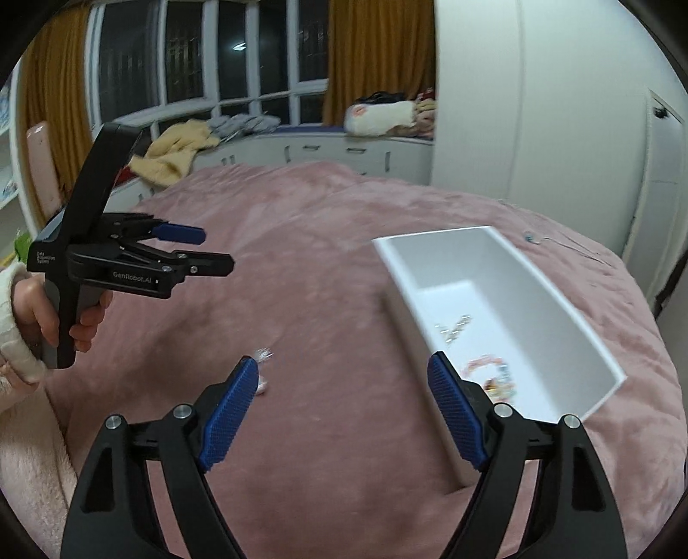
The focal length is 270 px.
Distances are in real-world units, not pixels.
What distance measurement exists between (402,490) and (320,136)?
1915mm

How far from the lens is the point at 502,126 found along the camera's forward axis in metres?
0.86

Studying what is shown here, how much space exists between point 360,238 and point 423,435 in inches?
14.25

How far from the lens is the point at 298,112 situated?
2.17m

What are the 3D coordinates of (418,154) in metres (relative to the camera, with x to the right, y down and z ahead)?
(0.447, -0.791, 1.401)

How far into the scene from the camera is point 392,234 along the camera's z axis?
0.51 metres

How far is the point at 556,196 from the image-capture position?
0.93 meters

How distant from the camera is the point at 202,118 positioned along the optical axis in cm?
184.9

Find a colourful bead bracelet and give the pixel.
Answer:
[491,374]

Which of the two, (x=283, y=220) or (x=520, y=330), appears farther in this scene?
(x=283, y=220)

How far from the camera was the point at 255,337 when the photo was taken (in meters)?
0.31

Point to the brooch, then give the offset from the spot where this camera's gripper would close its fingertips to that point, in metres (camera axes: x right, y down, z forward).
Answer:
(262, 354), offset (-0.099, 0.046, 0.169)

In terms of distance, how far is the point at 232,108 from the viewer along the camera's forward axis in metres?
2.10

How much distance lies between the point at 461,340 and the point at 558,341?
5.11 inches

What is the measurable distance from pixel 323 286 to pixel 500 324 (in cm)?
26.6

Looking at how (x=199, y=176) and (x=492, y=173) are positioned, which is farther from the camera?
(x=492, y=173)

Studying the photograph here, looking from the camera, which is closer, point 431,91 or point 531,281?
point 531,281

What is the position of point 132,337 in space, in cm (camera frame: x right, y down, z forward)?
(-30.9, 7.5, 28.9)

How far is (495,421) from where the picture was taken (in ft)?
0.21
